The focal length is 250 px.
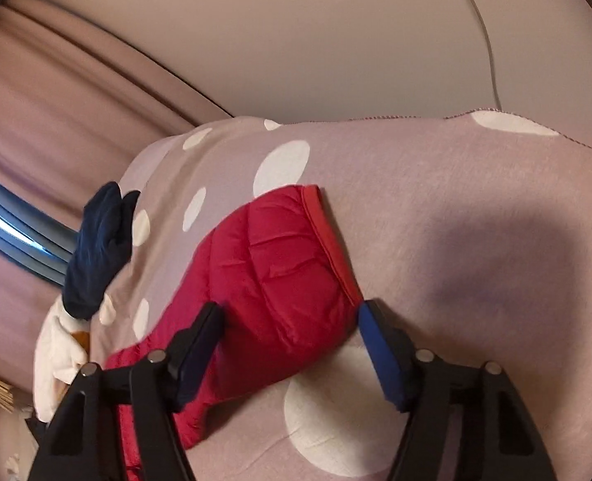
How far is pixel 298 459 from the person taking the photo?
0.319 feet

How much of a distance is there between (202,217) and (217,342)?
0.227 metres

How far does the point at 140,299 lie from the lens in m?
0.371

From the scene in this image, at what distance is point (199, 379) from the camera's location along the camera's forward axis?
80 mm

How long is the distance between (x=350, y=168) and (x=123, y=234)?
42.8cm

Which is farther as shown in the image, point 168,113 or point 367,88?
point 168,113

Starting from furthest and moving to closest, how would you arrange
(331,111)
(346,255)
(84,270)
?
1. (331,111)
2. (84,270)
3. (346,255)

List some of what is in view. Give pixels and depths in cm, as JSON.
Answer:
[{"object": "sleeve cuff", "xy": [326, 240], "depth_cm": 13.6}]

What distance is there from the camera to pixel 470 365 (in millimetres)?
74

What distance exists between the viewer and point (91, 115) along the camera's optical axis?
772 millimetres

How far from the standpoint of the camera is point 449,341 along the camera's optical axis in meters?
0.085

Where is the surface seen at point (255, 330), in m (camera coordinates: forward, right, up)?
(0.114, -0.019, -0.043)

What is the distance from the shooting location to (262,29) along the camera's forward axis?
20.55 inches

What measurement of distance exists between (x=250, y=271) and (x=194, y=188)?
0.299 m

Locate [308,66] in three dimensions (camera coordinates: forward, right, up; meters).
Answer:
(0.618, 0.040, 0.513)

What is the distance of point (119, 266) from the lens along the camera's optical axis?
38.4cm

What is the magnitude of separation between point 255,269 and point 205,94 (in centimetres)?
129.5

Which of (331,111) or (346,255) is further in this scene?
(331,111)
